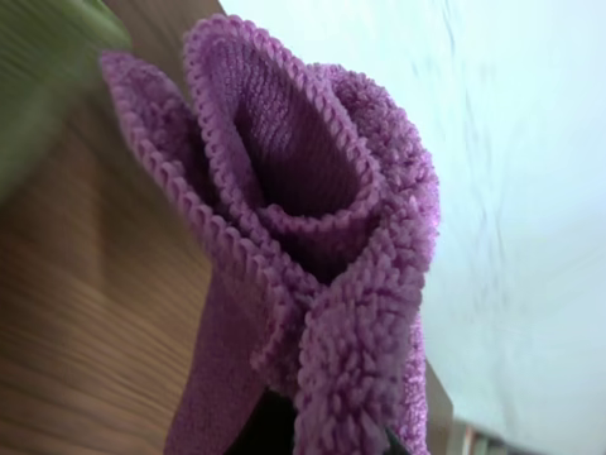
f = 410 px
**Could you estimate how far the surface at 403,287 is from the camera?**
The camera is 3.0 inches from the surface at 403,287.

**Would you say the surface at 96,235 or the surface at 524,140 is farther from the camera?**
I think the surface at 524,140.

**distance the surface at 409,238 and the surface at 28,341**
About 7.7 inches apart.

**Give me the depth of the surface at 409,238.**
I'd say 3.2 inches.

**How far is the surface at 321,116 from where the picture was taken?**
3.8 inches.

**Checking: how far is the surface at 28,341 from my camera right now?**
I'd say 7.7 inches.

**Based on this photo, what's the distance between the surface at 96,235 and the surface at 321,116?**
It comes to 6.9 inches.

